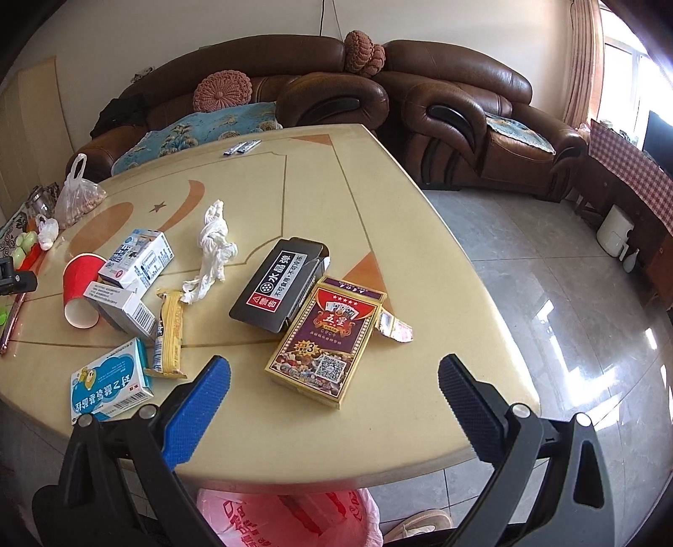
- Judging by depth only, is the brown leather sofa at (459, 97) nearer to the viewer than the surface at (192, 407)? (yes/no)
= No
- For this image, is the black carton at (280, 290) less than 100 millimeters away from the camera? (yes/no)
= No
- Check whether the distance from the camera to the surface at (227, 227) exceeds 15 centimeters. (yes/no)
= Yes
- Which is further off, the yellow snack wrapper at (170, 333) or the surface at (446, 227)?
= surface at (446, 227)
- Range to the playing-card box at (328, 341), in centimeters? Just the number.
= 18.9
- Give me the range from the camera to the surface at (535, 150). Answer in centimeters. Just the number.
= 98.3
